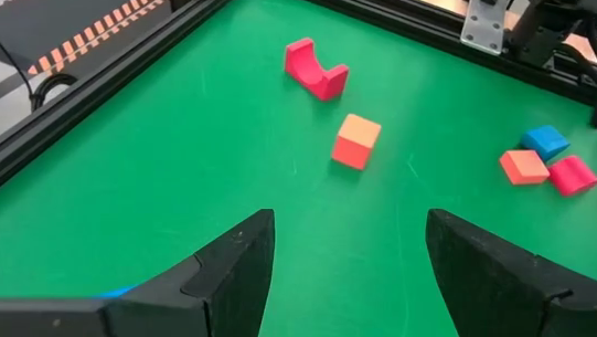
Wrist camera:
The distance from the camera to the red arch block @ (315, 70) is 37.0 cm.
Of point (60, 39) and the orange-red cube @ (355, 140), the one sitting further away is point (60, 39).
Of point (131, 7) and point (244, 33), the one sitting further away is point (131, 7).
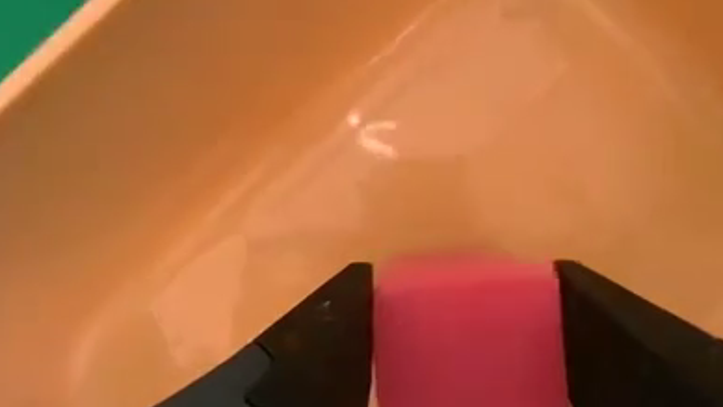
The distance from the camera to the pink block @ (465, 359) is 9.3 cm.
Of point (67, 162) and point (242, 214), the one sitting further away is point (242, 214).
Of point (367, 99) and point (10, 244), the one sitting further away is point (367, 99).
